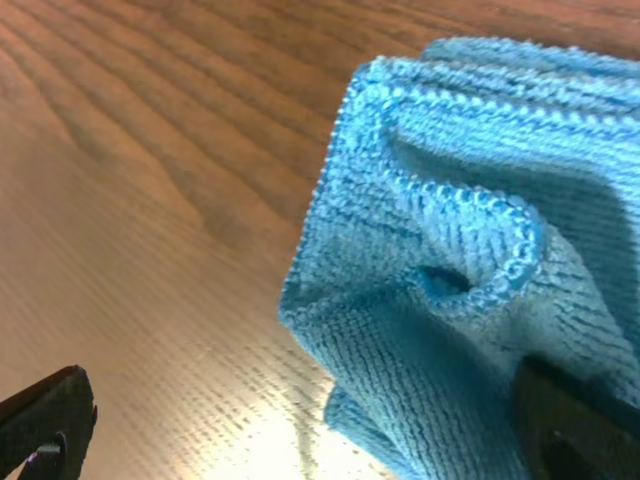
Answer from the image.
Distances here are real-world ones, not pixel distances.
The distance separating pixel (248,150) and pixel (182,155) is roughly 1.2in.
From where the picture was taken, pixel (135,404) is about 6.4in away.
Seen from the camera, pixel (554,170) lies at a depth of 4.1in.
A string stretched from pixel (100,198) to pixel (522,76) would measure 6.4in.
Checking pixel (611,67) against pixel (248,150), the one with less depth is pixel (611,67).
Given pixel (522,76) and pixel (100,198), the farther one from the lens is pixel (100,198).
